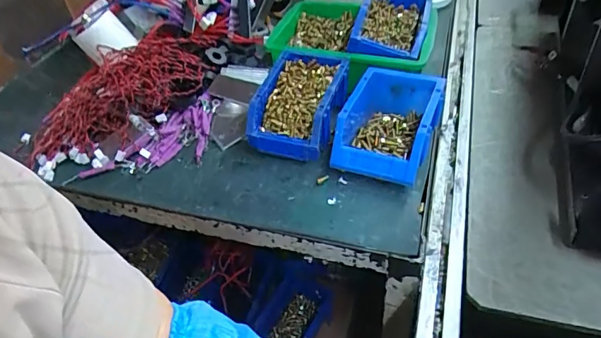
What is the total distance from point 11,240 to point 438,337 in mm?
384

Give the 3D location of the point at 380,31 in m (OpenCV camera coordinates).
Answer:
(0.125, -0.216, 0.688)

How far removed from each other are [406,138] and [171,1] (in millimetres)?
466

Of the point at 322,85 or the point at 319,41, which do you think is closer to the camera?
the point at 322,85

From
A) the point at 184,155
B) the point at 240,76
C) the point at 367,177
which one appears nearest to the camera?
the point at 367,177

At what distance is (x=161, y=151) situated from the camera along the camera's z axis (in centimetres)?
60.6

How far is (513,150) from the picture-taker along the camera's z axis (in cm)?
61.5

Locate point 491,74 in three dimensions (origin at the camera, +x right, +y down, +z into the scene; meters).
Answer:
(0.336, -0.166, 0.770)

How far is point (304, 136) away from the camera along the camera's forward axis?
574 mm

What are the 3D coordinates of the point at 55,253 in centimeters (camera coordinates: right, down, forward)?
(-12.6, 4.3, 22.5)

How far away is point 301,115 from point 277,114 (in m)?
0.032

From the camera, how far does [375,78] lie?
61.3 cm

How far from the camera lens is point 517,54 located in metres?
0.780

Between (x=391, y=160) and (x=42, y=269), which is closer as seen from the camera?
(x=42, y=269)

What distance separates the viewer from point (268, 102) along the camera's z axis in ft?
1.940

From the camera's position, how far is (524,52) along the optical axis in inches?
30.43

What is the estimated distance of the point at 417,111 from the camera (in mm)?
612

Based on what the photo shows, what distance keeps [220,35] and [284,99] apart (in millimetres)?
257

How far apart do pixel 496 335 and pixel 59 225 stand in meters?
0.449

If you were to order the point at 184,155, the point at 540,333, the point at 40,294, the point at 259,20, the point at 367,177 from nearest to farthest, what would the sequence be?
the point at 40,294
the point at 540,333
the point at 367,177
the point at 184,155
the point at 259,20

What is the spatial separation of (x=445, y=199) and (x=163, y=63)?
459mm

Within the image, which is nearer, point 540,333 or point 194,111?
point 540,333

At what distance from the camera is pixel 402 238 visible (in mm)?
489
